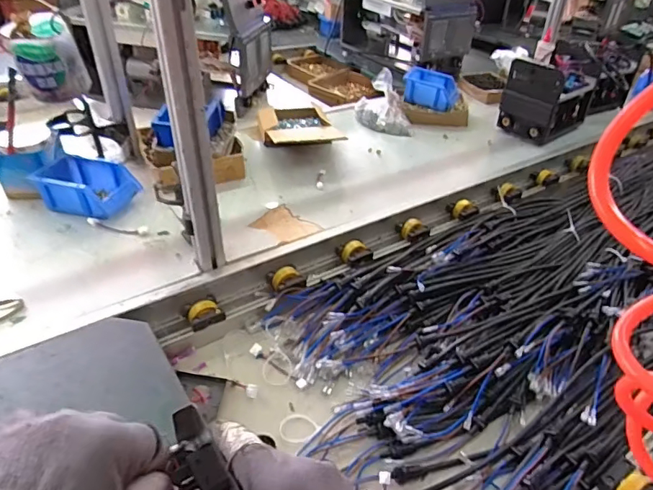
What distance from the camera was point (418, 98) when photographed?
52.76 inches

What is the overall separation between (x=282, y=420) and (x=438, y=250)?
1.461 ft

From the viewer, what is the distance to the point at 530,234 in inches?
39.46

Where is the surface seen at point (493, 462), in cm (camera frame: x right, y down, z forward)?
(22.1, 28.7, 62.1)

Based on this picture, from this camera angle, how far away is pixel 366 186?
1.06 meters

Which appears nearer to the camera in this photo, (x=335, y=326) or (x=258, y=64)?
(x=335, y=326)

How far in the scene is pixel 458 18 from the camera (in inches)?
62.29

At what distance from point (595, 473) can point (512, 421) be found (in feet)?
0.40

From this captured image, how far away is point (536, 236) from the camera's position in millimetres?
1001

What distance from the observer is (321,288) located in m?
0.84

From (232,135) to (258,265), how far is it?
40.1 centimetres

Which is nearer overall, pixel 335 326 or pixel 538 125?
pixel 335 326

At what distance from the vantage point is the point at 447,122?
4.480ft

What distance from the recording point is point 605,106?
1.50 meters

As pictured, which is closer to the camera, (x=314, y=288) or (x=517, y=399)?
(x=517, y=399)

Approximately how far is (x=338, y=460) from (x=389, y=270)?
34.4cm

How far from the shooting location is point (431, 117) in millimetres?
1361

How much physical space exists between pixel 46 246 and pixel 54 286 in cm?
11.1

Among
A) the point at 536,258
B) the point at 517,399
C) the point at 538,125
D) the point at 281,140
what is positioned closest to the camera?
the point at 517,399

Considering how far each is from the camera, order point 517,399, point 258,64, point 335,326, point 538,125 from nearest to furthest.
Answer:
point 517,399 → point 335,326 → point 538,125 → point 258,64

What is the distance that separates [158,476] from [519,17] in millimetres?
2556

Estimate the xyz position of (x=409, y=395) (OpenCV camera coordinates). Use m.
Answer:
(0.120, 0.215, 0.684)

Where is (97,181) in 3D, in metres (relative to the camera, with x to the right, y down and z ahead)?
(-0.444, -0.123, 0.984)
